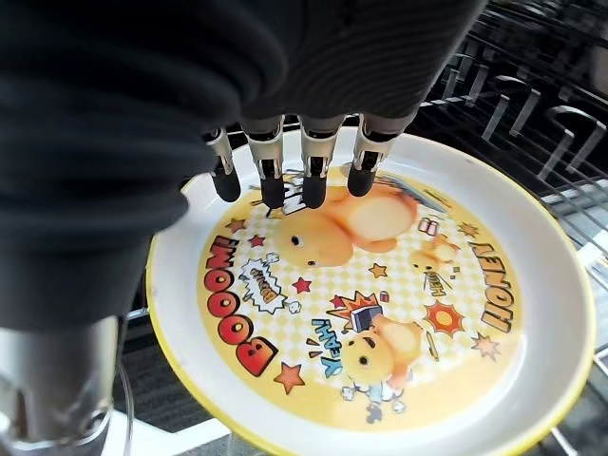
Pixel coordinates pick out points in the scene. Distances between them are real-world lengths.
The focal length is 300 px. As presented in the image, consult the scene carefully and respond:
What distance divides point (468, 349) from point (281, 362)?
0.257ft

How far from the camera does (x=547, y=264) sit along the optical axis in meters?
0.14

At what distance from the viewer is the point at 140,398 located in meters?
0.14

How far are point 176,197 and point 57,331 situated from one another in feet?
0.14

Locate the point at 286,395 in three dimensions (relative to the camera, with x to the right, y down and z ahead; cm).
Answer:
(-0.1, 5.5, 11.0)

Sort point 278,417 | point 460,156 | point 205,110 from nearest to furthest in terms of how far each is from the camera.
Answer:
point 205,110
point 278,417
point 460,156

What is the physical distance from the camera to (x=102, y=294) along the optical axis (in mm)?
68

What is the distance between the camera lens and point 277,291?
0.455ft

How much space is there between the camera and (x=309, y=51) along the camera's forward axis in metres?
0.06

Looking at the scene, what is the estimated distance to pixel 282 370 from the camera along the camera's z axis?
0.12 meters

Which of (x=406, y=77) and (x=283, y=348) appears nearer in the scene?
(x=406, y=77)

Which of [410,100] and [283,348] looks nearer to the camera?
[410,100]

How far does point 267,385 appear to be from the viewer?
0.11 meters

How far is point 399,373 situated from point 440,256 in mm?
68

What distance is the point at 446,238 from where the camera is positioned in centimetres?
16.5

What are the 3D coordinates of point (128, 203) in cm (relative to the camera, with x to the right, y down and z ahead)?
(-3.0, -0.8, 5.7)

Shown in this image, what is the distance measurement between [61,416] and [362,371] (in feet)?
0.33
